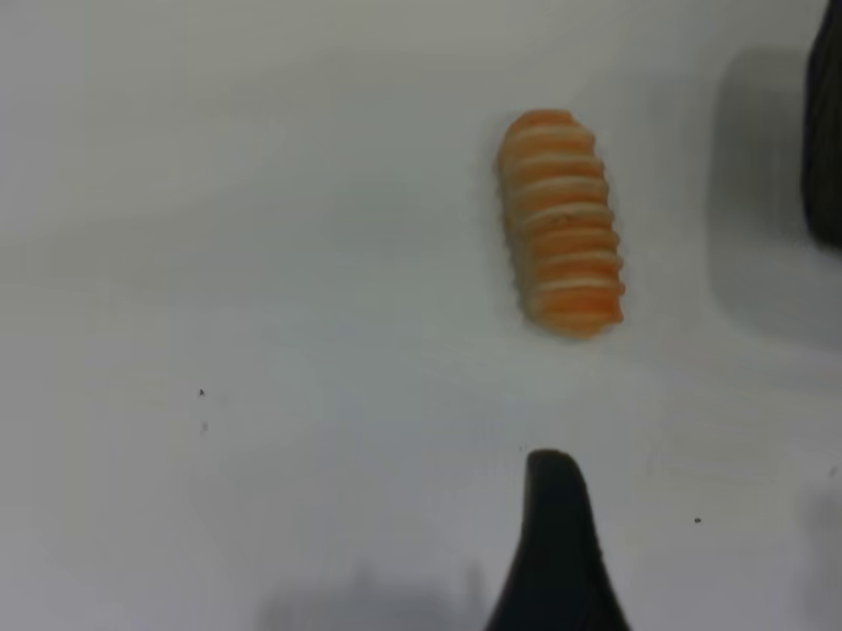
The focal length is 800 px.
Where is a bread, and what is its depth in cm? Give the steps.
Position in the image: (559, 218)
Opposite edges: (537, 109), (581, 338)
Size in the image = √((581 − 537)² + (338 − 109)²) = 233 px
Actual size ≈ 14.9 cm
Distance = focal length × actual size ÷ size in the image = 800 × 14.9 ÷ 233 = 51.2 cm
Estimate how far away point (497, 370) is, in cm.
48.7
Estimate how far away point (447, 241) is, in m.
0.51
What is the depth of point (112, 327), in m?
0.49
